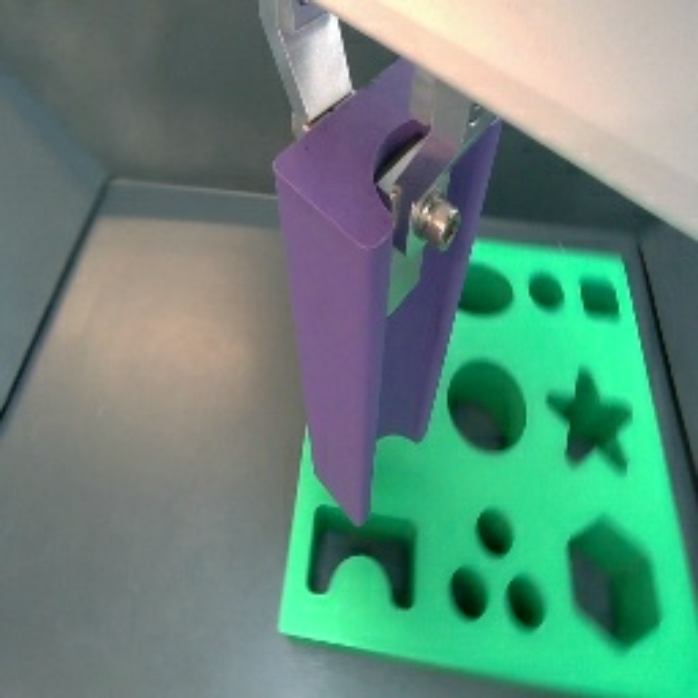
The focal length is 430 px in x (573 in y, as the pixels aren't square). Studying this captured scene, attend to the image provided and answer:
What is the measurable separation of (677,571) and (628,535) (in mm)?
27

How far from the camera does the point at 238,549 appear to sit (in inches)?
11.85

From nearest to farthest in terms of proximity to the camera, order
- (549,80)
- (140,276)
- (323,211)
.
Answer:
(549,80) < (323,211) < (140,276)

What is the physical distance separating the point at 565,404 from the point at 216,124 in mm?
346

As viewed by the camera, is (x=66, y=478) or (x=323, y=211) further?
(x=66, y=478)

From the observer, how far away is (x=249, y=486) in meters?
0.319

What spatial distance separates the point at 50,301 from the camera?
0.385 m

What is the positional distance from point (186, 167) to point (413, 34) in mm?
404

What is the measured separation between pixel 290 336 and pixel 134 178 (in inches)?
8.96

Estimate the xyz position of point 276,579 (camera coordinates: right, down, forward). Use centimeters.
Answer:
(-4.5, 12.0, 29.3)

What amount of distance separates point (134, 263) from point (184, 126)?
108 mm

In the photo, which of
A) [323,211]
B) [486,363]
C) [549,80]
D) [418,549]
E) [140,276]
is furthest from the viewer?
[140,276]

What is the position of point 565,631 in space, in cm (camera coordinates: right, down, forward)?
(12.4, 11.7, 23.3)

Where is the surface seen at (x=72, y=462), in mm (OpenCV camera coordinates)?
(-208, 66, 326)

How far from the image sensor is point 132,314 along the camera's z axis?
1.247 ft

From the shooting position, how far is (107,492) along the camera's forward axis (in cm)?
31.7

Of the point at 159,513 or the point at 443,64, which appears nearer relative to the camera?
the point at 443,64

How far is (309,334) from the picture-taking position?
0.483 feet

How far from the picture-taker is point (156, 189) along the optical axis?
44.2cm

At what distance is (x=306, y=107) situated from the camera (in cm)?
12.2

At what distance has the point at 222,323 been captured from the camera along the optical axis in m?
0.376

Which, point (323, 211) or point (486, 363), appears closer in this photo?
point (323, 211)
